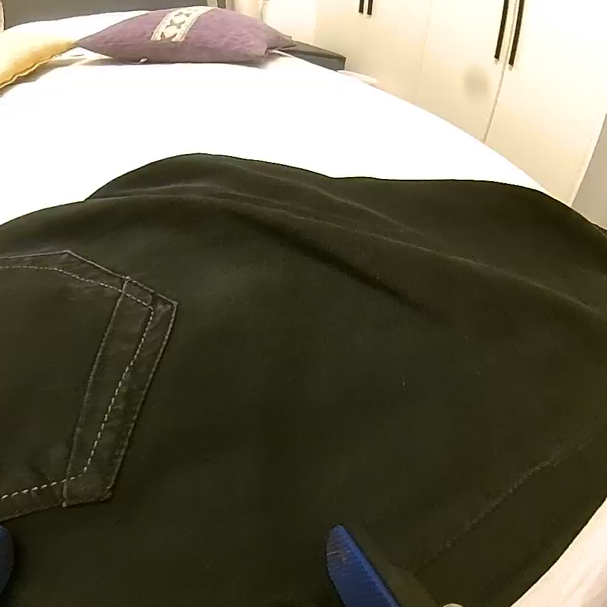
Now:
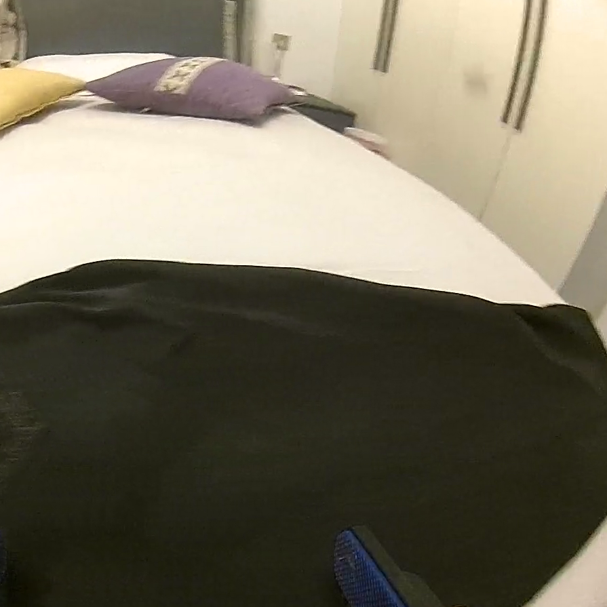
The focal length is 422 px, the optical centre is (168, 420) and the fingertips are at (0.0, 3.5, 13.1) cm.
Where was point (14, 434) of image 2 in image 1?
[135, 316]
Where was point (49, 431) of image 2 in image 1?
[177, 311]
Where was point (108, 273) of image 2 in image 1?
[173, 169]
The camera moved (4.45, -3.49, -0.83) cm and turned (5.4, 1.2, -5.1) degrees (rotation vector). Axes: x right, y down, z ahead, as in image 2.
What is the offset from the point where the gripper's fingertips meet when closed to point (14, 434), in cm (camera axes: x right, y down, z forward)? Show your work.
In image 1: (135, 316)
Lens distortion: small
Corrected for the turn = (135, 316) rotated by (-5.4, -1.2, 5.1) degrees = (134, 354)
Parallax in x = 134 - 14 = 120 px
Pixels from centre = 134 - 168 = -34 px
Depth = (focal length * move right - pixels from centre * move ahead) / parallax = (422 * 4.45 - (-34) * (-0.83)) / 120 = (1877.9 - 28.22) / 120 = 1849.68 / 120 = 15.4 cm
Right of the camera: about -5.9 cm
Down from the camera: about 0.5 cm
From the fingertips = (right, down, depth) - fingertips = (-5.9, 0.5, 15.4) - (0.0, 3.5, 13.1) = (-5.9, -3.0, 2.3) cm
Between the fingers? no
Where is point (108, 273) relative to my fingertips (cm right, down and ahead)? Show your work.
In image 1: (173, 169)
Lens distortion: too large to triangulate
Estimated depth: about 23.2 cm
Right of the camera: about -3.4 cm
Down from the camera: about -8.5 cm
From the fingertips = (right, down, depth) - fingertips = (-3.4, -8.5, 23.2) - (0.0, 3.5, 13.1) = (-3.4, -12.0, 10.1) cm
Between the fingers? no
